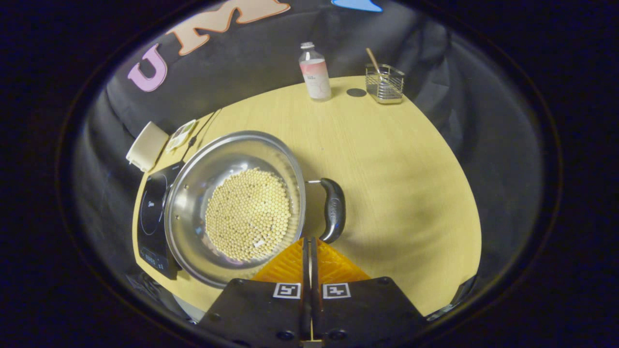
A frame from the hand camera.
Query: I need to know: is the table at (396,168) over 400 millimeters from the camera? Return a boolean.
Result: false
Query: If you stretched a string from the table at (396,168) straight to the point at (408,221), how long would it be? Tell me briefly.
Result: It comes to 100 millimeters.
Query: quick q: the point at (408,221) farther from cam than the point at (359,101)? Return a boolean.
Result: false
